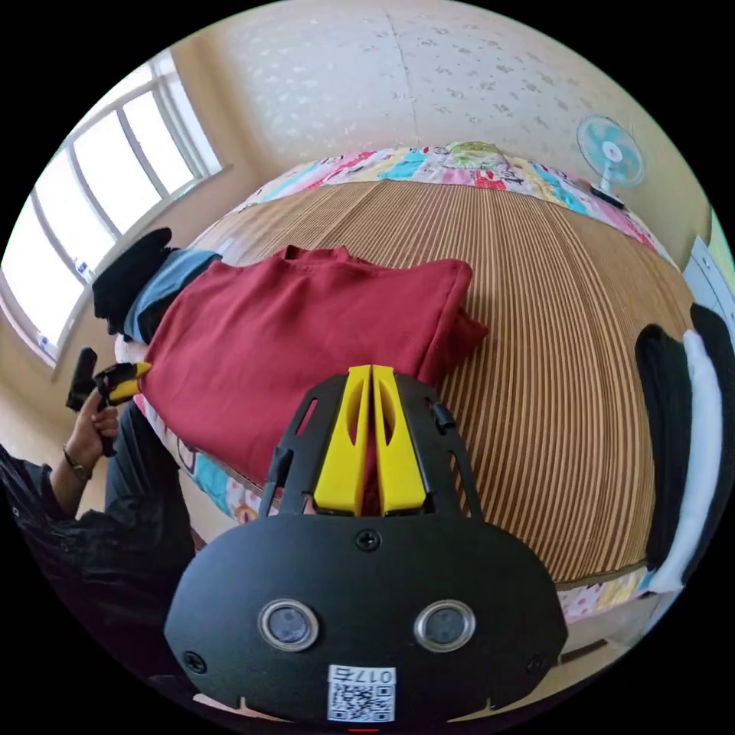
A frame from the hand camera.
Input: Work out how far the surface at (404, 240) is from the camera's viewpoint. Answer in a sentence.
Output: The image puts the surface at (404, 240) at a depth of 0.315 m.
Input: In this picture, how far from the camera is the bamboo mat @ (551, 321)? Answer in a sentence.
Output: In camera coordinates, the bamboo mat @ (551, 321) has a depth of 0.195 m.
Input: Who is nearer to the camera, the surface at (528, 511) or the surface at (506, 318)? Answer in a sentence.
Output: From the camera's viewpoint, the closer of the surface at (528, 511) and the surface at (506, 318) is the surface at (528, 511).
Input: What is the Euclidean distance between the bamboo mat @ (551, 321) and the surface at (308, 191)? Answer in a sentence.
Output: The segment joining the bamboo mat @ (551, 321) and the surface at (308, 191) has a length of 0.842 m.
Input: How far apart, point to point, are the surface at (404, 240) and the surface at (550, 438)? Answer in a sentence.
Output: Between the surface at (404, 240) and the surface at (550, 438), the distance is 0.342 m.
